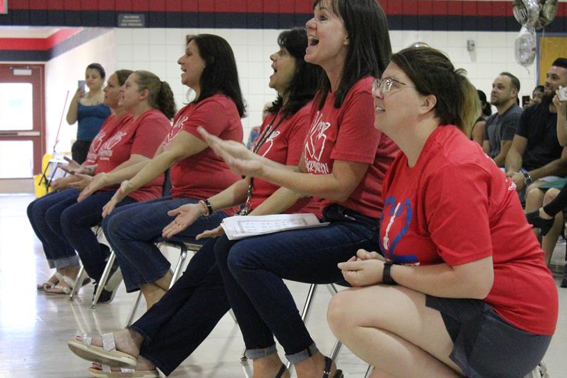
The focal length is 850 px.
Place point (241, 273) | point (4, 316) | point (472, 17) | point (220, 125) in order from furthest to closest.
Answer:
1. point (472, 17)
2. point (4, 316)
3. point (220, 125)
4. point (241, 273)

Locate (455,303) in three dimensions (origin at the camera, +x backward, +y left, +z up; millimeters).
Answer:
(-1895, -383, -255)

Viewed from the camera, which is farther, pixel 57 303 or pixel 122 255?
pixel 57 303

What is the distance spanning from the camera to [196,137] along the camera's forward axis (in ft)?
11.0

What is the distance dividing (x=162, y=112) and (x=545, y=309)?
297cm

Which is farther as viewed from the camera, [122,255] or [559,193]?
[559,193]

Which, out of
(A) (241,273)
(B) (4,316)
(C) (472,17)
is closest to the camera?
(A) (241,273)

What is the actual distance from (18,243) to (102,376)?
183 inches

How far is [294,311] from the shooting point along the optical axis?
2440mm

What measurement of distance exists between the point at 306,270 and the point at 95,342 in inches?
36.8

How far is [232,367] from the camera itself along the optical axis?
10.4 ft

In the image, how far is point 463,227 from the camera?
179cm

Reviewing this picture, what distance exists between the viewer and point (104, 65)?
980 cm

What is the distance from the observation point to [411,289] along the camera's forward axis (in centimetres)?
193

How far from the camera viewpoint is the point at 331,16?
2510mm

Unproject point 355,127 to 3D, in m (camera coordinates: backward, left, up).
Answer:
(-2.37, -0.20, 0.17)

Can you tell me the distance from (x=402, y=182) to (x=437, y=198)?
0.19 m

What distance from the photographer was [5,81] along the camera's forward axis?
1525 cm

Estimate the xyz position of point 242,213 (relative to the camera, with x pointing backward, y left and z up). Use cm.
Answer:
(-303, 15, -9)

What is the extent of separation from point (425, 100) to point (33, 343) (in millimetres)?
2241

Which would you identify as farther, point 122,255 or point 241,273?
point 122,255

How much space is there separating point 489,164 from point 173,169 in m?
1.96

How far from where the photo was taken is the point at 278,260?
2367 mm
